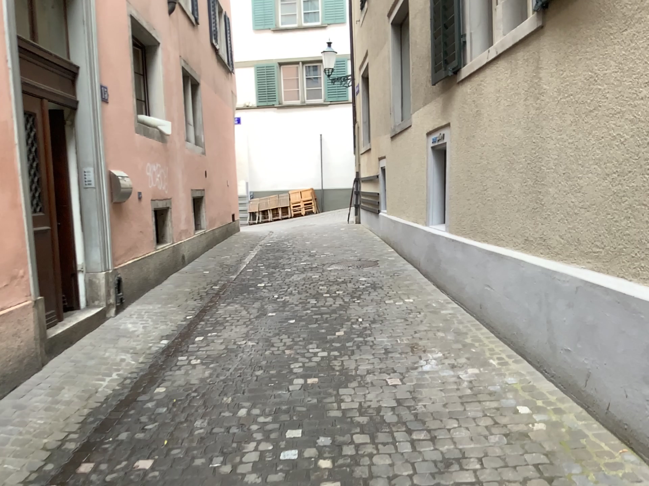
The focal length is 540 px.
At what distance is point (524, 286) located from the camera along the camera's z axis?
12.6ft

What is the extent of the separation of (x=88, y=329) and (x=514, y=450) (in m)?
3.76

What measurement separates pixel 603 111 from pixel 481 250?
2038 millimetres

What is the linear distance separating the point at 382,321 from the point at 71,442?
2.82 m

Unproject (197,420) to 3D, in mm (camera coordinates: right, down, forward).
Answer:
(-728, 1063, 3223)

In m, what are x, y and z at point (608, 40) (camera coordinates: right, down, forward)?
(1.50, -1.05, 2.78)

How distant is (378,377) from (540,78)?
2282 millimetres

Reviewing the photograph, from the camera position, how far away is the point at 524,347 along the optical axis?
3809 mm

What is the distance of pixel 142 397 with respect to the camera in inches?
141

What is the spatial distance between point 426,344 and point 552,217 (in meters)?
1.44

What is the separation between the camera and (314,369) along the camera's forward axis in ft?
12.8

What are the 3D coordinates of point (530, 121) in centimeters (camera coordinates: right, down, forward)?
(146, -85, 373)

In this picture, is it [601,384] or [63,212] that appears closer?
[601,384]

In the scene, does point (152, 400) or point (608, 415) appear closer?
point (608, 415)

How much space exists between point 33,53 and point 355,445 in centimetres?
380

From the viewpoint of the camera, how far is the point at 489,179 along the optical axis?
4.56m

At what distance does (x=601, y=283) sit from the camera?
9.49 ft

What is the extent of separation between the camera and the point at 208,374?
3938 mm

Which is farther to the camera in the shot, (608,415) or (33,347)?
(33,347)

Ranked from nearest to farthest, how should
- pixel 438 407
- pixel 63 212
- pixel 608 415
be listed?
pixel 608 415, pixel 438 407, pixel 63 212

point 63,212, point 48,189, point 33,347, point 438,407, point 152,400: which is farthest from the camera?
point 63,212

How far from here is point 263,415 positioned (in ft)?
10.6

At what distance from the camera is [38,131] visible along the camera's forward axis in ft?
14.0
